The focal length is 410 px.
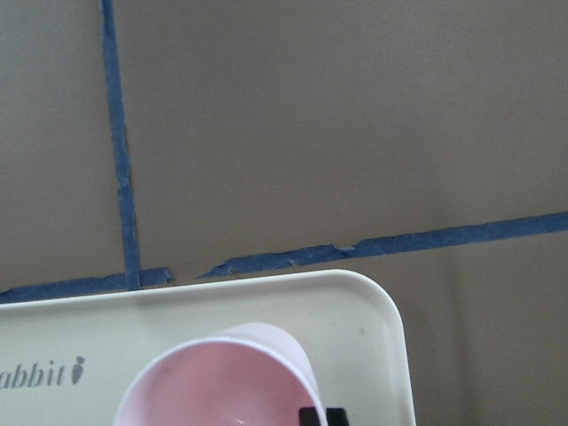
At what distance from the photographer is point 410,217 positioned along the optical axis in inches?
9.23

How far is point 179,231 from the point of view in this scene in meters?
0.25

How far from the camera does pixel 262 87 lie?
9.95 inches

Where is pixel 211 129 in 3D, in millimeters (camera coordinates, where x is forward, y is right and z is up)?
(255, -46, 51)

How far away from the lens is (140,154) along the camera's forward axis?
26.0 centimetres

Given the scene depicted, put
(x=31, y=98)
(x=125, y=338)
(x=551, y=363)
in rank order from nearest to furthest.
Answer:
1. (x=551, y=363)
2. (x=125, y=338)
3. (x=31, y=98)

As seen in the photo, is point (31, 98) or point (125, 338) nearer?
point (125, 338)

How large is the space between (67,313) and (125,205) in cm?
7.6

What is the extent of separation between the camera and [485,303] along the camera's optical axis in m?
0.23

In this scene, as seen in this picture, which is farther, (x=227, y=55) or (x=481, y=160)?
(x=227, y=55)

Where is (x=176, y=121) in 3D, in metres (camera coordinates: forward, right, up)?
(0.259, -0.069, 0.057)

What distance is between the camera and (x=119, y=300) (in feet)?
0.81

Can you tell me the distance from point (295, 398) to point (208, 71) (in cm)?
19.9

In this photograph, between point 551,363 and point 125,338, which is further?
point 125,338

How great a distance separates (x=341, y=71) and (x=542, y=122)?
0.12m

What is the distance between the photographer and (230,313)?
0.24 metres

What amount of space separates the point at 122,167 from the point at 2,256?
0.10 m

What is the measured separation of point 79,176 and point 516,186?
26.4 centimetres

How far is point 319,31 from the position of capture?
25.1cm

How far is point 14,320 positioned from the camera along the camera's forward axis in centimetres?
25.8

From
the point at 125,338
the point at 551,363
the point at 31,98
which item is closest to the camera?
the point at 551,363

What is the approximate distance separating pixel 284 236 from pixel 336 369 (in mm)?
81

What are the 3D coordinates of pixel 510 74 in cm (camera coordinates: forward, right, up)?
(23.3, 12.9, 7.8)
